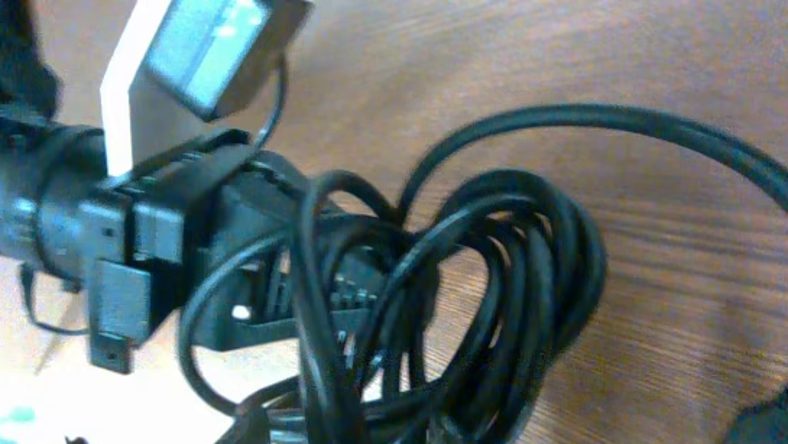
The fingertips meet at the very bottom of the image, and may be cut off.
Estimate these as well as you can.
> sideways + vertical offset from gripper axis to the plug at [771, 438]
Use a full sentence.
The in-plane displacement from the gripper axis to the plug at [771, 438] amounts to 0.131 metres right and 0.040 metres down.
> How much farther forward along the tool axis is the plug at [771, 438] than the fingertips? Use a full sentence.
In the pointing direction, the distance still to close between the jaws and the plug at [771, 438] is 0.038 metres.
